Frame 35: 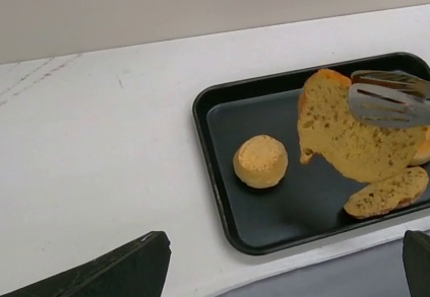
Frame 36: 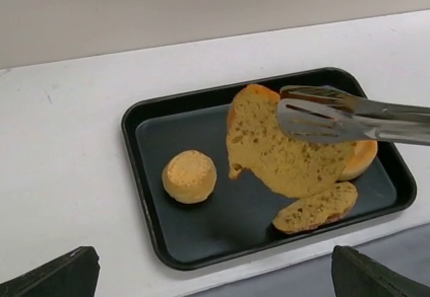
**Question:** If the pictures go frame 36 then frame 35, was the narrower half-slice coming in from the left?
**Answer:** Yes

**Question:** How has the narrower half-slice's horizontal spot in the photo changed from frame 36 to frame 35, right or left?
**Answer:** Right

